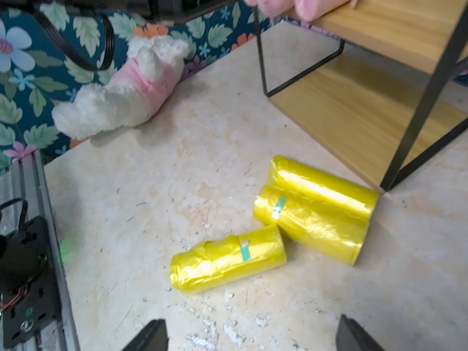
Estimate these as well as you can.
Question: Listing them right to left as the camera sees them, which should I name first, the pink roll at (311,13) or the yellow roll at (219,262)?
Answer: the pink roll

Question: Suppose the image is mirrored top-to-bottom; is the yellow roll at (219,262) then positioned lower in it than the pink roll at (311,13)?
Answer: no

